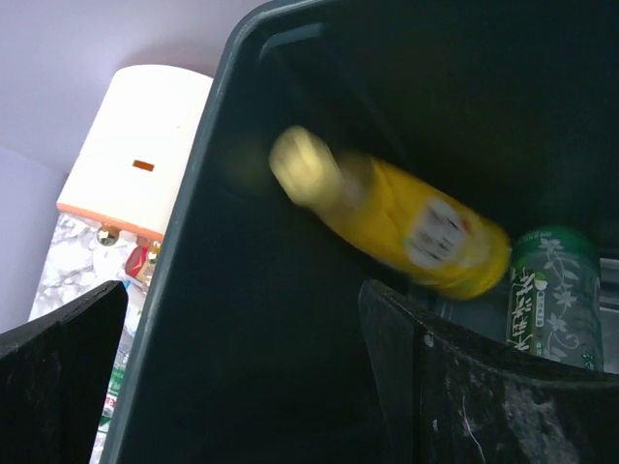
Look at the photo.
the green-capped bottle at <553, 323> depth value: 30.5 cm
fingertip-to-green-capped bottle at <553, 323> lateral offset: right: 22.4 cm
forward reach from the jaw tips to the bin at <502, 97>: 11.7 cm
